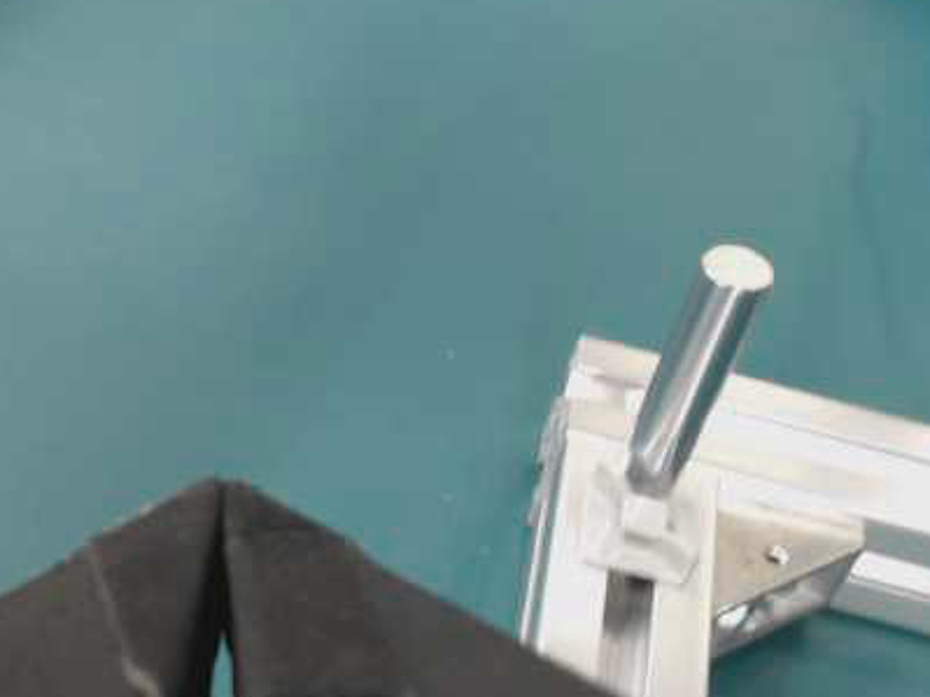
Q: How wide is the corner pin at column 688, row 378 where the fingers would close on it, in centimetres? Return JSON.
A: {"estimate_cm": 1.2}
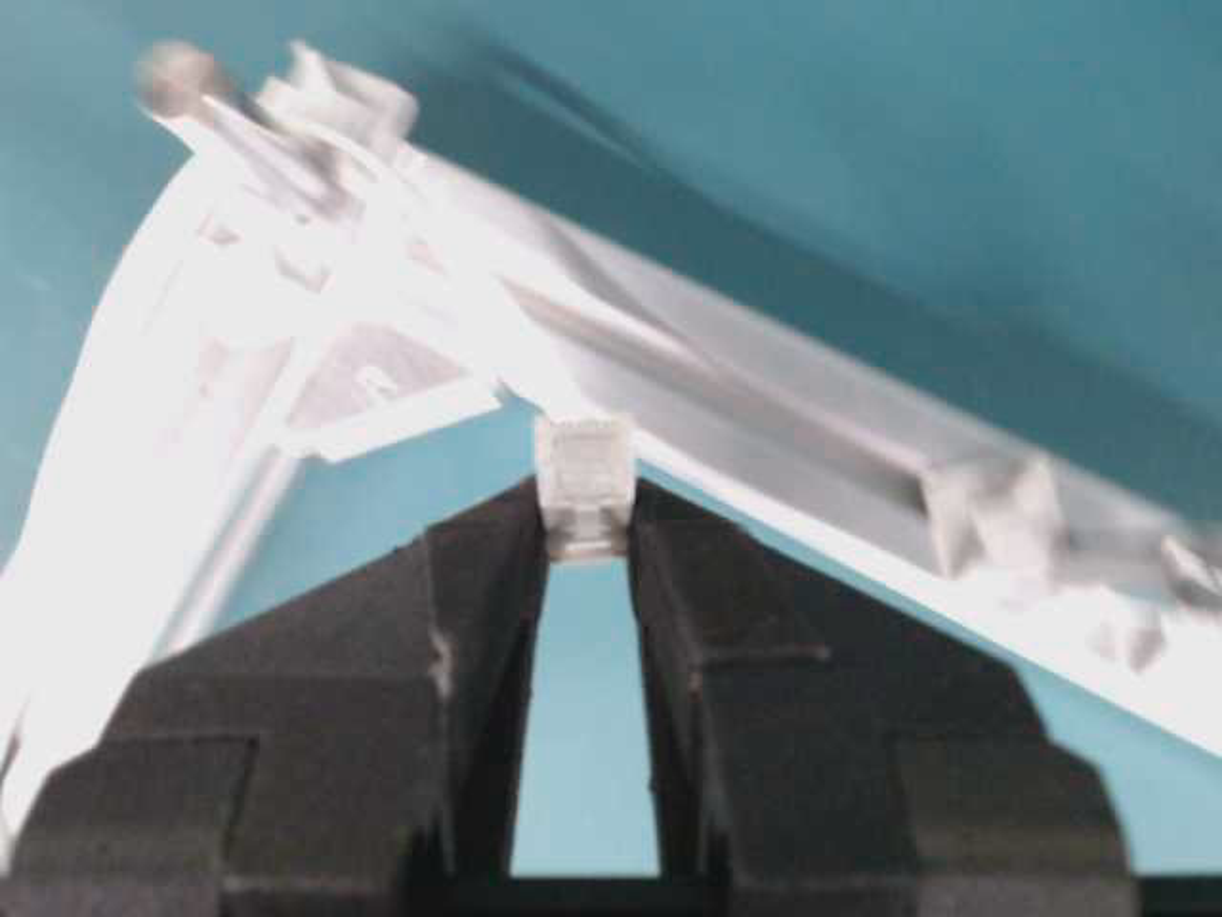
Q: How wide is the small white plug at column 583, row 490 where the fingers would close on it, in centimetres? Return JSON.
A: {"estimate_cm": 1.2}
